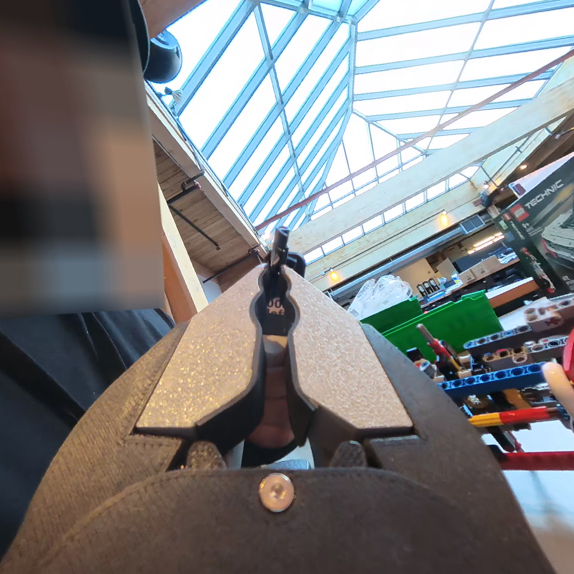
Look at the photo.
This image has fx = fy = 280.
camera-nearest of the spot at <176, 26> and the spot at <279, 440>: The spot at <279, 440>.
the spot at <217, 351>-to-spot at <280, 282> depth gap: 4.5 cm.
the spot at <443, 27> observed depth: 528.3 cm.
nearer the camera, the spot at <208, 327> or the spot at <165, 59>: The spot at <208, 327>.
